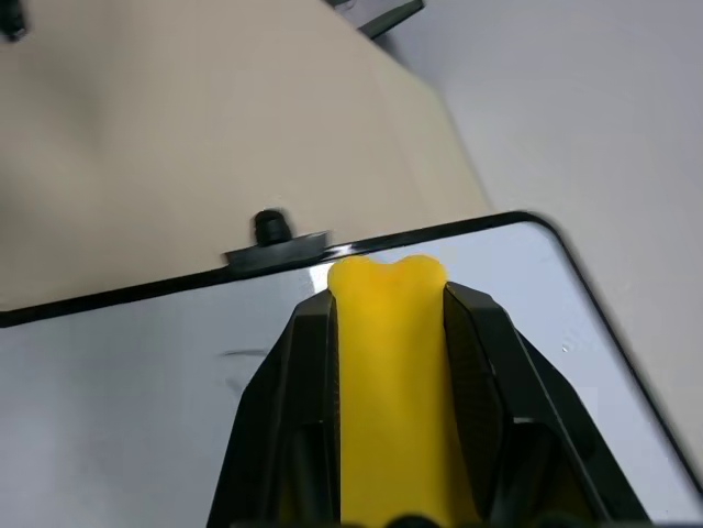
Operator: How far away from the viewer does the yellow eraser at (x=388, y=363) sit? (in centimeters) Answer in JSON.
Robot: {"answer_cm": 9.1}
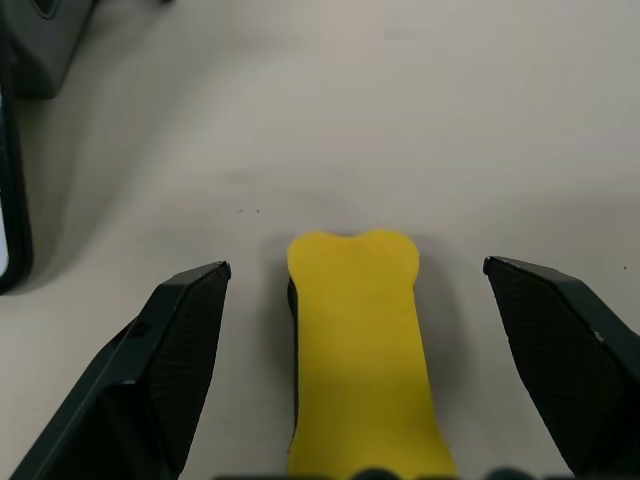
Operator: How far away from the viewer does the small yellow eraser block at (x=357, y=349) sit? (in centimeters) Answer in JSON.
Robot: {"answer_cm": 9.6}
